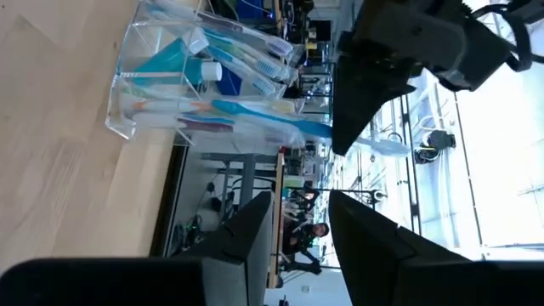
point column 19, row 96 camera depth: 0.20 m
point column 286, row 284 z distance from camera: 2.85 m
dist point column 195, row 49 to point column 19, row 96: 0.16 m
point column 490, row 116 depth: 3.02 m
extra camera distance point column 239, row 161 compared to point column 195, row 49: 2.59 m
